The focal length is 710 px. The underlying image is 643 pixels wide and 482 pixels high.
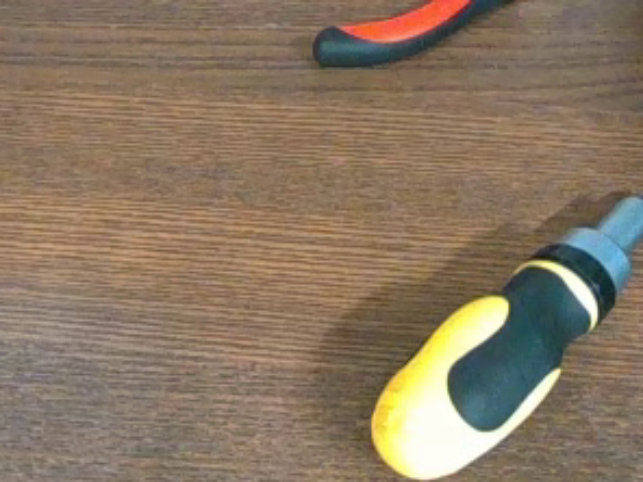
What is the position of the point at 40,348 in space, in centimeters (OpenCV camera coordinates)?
(-8.1, 3.1, 19.5)

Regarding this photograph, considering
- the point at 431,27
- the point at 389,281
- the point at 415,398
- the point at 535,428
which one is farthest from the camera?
the point at 431,27

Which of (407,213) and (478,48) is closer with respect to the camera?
(407,213)

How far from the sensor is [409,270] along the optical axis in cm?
21.5

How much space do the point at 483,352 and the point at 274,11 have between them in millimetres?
160

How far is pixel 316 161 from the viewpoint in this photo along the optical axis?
234 millimetres

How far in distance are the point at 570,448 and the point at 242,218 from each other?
114 millimetres

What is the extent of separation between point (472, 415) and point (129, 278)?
0.107 m

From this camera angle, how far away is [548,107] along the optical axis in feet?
0.822

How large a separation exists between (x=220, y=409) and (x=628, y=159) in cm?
15.4

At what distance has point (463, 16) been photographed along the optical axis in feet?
0.850

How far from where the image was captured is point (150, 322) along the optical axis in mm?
201

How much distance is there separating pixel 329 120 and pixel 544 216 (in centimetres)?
7.6

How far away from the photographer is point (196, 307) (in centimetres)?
20.4

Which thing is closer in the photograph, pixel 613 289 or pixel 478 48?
pixel 613 289

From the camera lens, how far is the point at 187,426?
0.610 ft

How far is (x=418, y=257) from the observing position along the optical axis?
0.217m

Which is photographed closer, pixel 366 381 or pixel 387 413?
pixel 387 413

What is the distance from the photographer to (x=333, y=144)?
0.780 feet

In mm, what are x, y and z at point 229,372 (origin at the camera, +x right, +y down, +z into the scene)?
(-26, 37, 195)

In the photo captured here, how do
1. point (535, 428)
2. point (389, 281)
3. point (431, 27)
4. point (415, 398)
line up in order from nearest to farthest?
point (415, 398)
point (535, 428)
point (389, 281)
point (431, 27)

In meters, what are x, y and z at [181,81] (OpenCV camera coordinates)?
(-0.050, -0.056, 0.249)

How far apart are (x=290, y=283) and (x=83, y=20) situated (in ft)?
0.446
